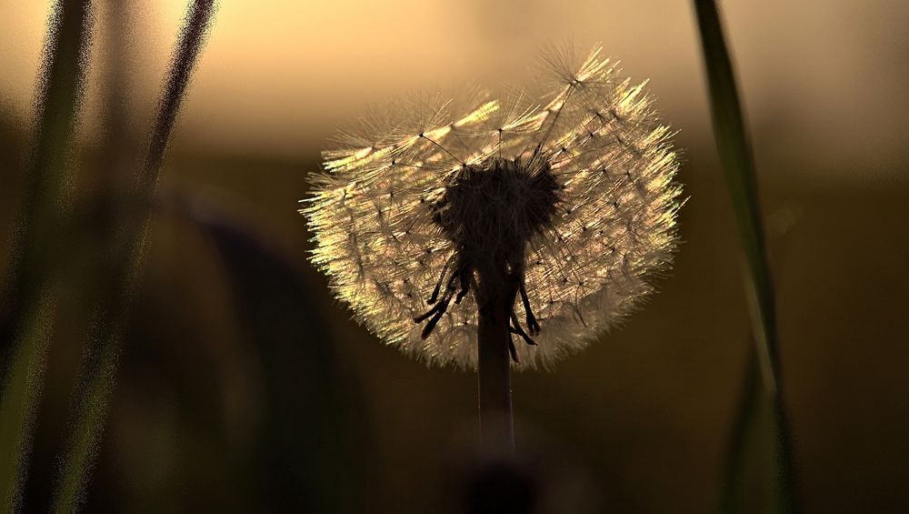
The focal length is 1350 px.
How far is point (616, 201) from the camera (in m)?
0.179
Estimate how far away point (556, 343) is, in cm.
18.2
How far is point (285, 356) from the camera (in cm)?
14.7
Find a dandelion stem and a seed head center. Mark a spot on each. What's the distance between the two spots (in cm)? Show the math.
Dandelion stem: pixel (495, 373), depth ≈ 14.8 cm
Seed head center: pixel (496, 209), depth ≈ 16.2 cm
Offset across the image ≈ 1.8 cm
Depth offset = 16.2 − 14.8 = 1.4 cm
Total distance = √(offset across the image² + depth offset²) = √(1.8² + 1.4²) = 2.3 cm
